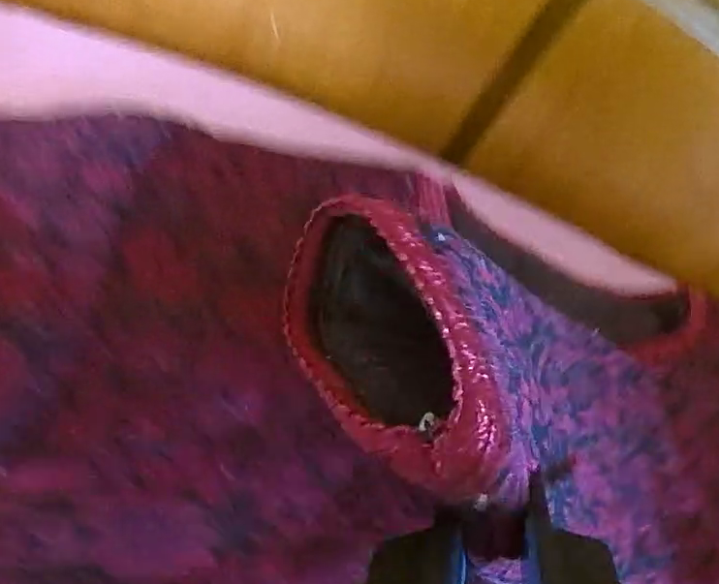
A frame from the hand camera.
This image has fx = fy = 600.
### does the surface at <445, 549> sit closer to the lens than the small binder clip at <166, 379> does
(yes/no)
I don't see any small binder clip in this image.

### The sleeve cuff at <384, 334> is how far from the camera?
Seen from the camera, the sleeve cuff at <384, 334> lies at a depth of 5.1 in.

### Which is farther from the spot the photo was taken from, the surface at <198, 464> or the surface at <423, 555>?
Between the surface at <198, 464> and the surface at <423, 555>, the greater distance from the camera belongs to the surface at <198, 464>.

### Along the viewing direction, how far away is the surface at <3, 558>?
The picture puts the surface at <3, 558> at a depth of 4.6 in.

